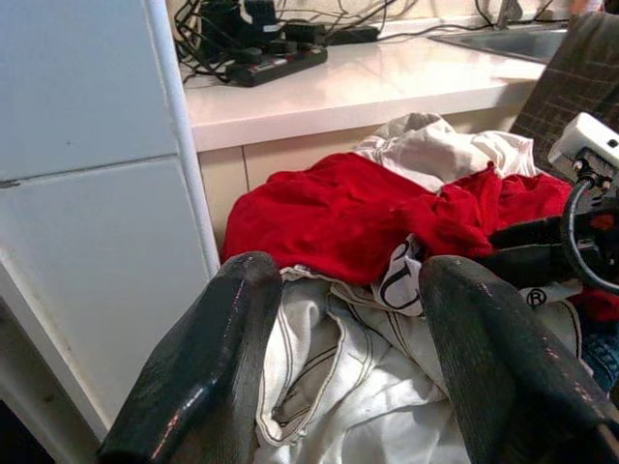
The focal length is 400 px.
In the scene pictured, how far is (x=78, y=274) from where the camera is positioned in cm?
26.2

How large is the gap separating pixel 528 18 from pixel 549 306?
110.8cm

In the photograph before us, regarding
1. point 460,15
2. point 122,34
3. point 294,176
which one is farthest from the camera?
point 460,15

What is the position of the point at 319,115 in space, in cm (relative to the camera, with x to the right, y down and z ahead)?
(0.8, -15.7, 52.0)

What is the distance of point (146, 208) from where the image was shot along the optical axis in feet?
0.848

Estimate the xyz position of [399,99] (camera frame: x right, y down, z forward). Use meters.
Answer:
(0.122, -0.191, 0.554)

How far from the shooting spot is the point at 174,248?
0.936 feet

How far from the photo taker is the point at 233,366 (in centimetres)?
6.2

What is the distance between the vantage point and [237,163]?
0.513m

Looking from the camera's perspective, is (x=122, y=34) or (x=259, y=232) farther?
(x=259, y=232)

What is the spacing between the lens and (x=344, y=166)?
462 millimetres

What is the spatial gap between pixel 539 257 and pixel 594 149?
0.227 feet

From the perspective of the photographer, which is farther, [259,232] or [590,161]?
[259,232]

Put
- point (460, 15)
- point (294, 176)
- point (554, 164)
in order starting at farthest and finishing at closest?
1. point (460, 15)
2. point (294, 176)
3. point (554, 164)

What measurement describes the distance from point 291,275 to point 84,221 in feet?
0.504

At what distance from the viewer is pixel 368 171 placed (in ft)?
1.524

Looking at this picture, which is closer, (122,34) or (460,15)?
(122,34)

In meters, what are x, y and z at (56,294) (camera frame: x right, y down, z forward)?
(-0.172, 0.040, 0.262)

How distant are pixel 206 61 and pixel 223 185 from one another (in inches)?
15.58

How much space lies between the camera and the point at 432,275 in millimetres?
91

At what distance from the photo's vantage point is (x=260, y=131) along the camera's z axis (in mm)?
500

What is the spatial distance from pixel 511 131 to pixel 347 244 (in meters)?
0.404

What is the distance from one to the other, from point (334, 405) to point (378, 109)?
0.402 metres
